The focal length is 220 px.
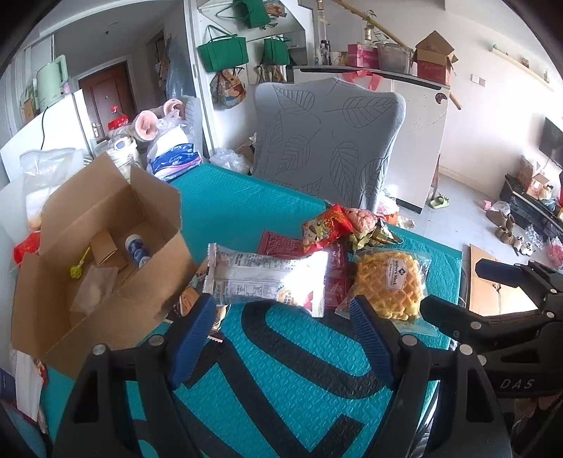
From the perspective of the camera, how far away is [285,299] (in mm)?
188

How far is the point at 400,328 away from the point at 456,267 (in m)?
0.139

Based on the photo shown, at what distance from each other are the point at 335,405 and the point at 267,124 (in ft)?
2.165

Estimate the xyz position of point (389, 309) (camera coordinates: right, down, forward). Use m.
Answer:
(0.107, 0.070, 0.185)

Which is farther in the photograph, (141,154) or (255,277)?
(141,154)

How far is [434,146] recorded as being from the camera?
1.086m

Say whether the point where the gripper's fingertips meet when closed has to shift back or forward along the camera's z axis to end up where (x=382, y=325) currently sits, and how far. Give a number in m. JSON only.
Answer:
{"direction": "back", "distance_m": 0.049}

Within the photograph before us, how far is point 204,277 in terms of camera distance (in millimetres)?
231

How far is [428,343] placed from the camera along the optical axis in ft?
0.546

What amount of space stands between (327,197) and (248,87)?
208.0 cm

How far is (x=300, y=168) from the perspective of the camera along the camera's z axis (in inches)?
22.09

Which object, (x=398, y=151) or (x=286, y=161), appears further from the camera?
(x=398, y=151)

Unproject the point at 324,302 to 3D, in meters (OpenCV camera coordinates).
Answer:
(0.045, 0.065, 0.211)

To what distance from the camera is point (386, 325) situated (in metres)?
0.080

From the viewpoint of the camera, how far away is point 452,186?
1.724 m

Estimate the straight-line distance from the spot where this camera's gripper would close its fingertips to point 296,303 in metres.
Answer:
0.067

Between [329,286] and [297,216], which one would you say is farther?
[297,216]

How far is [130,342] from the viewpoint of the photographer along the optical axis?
0.182 meters

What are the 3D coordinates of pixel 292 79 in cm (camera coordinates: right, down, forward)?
(15.3, -203.8, 222.4)

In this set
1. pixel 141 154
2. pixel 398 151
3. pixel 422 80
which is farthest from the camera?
pixel 398 151

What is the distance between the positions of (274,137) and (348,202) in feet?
0.946

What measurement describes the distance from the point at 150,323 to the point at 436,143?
5.386 feet

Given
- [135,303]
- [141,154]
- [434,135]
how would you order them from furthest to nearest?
1. [434,135]
2. [141,154]
3. [135,303]

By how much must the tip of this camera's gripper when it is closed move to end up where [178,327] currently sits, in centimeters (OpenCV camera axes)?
(-4.3, 0.3, -5.2)

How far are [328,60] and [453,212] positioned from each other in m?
1.633

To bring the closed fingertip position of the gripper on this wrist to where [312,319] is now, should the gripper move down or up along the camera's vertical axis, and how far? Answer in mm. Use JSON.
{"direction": "down", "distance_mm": 50}

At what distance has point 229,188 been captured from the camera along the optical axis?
41.8 cm
